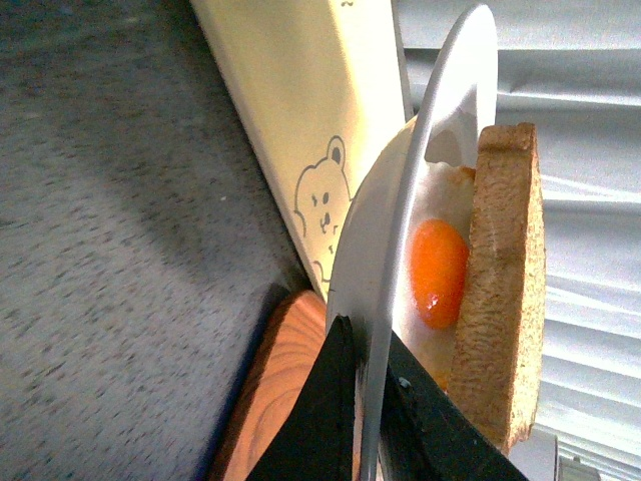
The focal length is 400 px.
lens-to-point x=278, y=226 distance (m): 0.241
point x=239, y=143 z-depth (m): 0.200
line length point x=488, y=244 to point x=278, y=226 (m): 0.133
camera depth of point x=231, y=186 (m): 0.198
